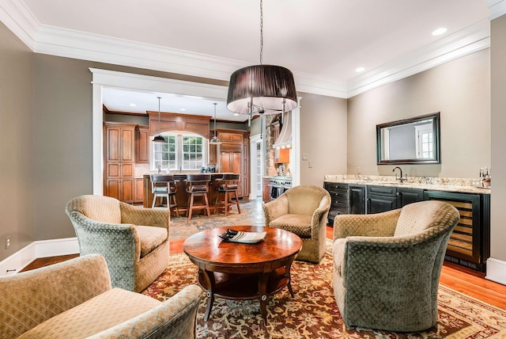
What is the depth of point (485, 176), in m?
2.891
